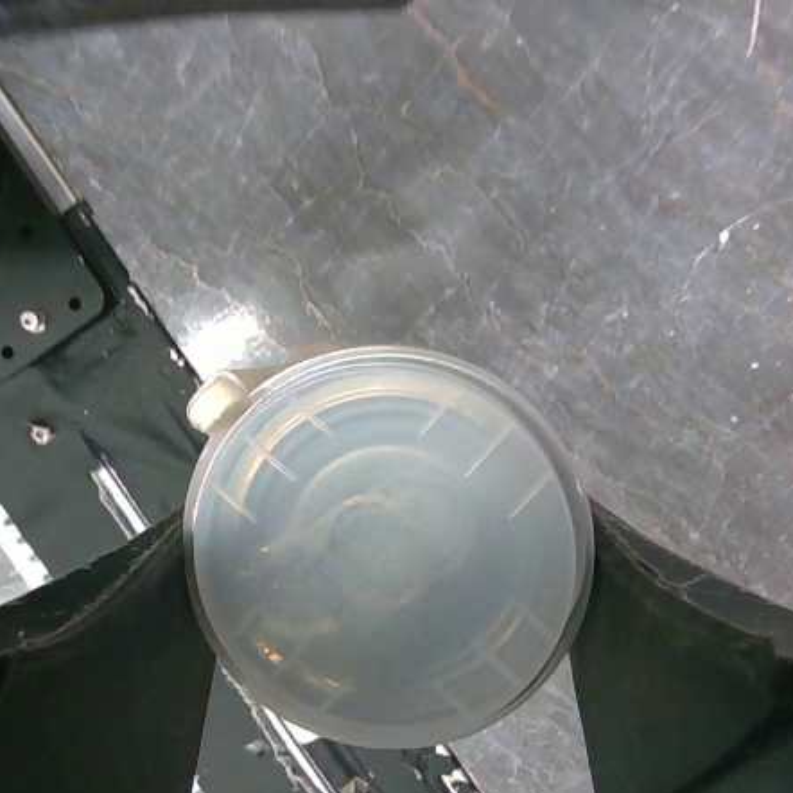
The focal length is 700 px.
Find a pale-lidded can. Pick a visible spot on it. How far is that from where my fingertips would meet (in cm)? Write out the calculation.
Where the fingertips would meet: pixel (391, 512), depth ≈ 14.9 cm
Pale-lidded can: pixel (386, 521), depth ≈ 11.3 cm
Forward = object depth − fingertip depth = 11.3 − 14.9 = -3.6 cm
Right of the fingertips ≈ 0.0 cm
Down from the fingertips ≈ -0.3 cm
Straight-line distance = √(forward² + right² + down²) = √((-3.6)² + 0.0² + (-0.3)²) = 3.6 cm
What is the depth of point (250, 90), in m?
0.320
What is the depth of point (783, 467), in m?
0.322
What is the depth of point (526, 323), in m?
0.322
